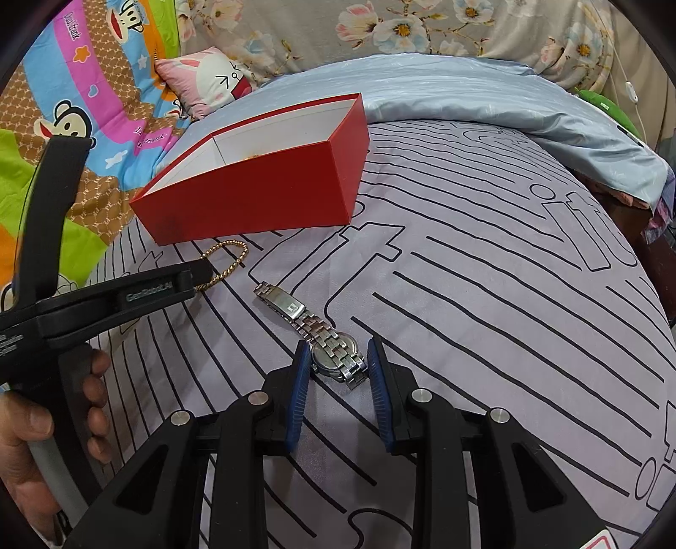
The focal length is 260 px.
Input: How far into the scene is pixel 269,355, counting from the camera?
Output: 138mm
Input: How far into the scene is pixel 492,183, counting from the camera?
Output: 188mm
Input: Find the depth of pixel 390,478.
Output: 86mm
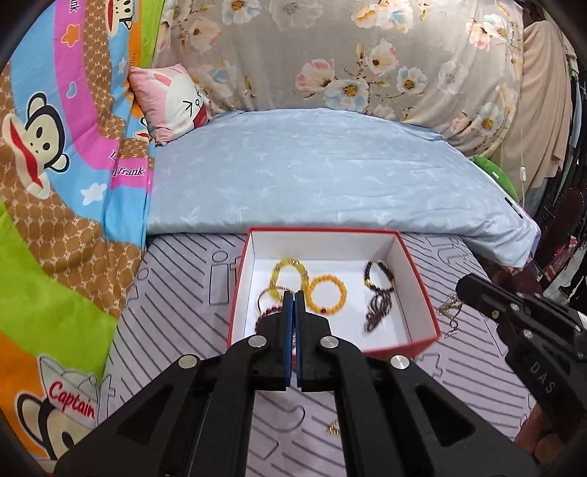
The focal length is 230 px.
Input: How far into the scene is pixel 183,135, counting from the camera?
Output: 743mm
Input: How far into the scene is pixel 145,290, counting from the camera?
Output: 296mm
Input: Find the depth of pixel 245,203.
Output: 412mm
